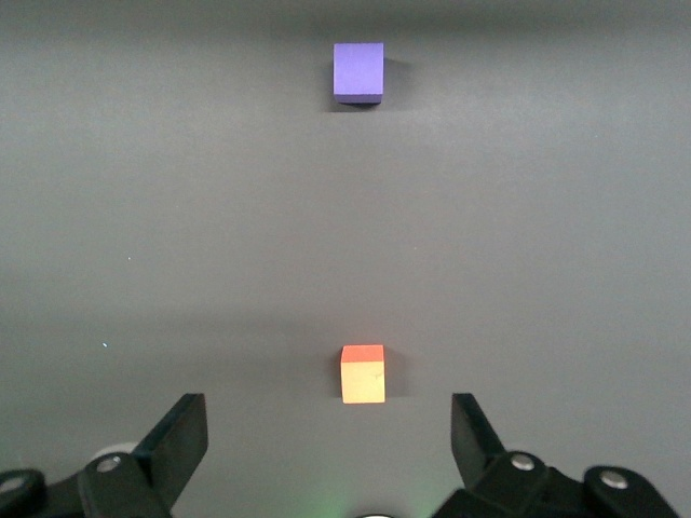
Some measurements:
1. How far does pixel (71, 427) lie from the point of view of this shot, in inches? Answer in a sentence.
The camera is separated from pixel (71, 427) by 27.1 inches.
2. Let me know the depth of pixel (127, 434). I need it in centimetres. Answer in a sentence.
The camera sees pixel (127, 434) at a depth of 68.7 centimetres.
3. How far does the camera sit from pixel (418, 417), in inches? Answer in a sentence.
Pixel (418, 417) appears at a camera distance of 25.9 inches.
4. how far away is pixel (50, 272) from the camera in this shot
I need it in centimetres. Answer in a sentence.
The camera is separated from pixel (50, 272) by 64.5 centimetres.
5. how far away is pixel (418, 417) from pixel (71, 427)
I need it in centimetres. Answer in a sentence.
The distance separating pixel (71, 427) and pixel (418, 417) is roughly 57.3 centimetres.
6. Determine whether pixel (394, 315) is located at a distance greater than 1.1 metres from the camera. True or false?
false
